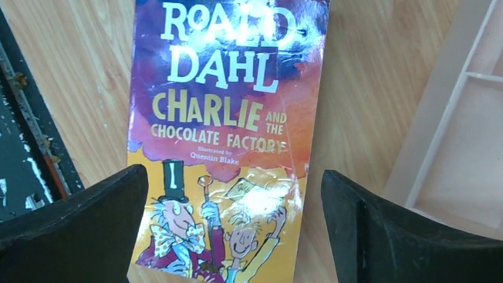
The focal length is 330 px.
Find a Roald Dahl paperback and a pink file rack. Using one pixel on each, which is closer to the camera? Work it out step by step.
Roald Dahl paperback: at (223, 129), depth ≈ 22.1 cm
Pink file rack: at (494, 113), depth ≈ 18.7 cm
Depths: 18.7 < 22.1
Answer: pink file rack
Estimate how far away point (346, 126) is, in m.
0.23
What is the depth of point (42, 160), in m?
0.27
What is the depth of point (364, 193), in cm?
10.8
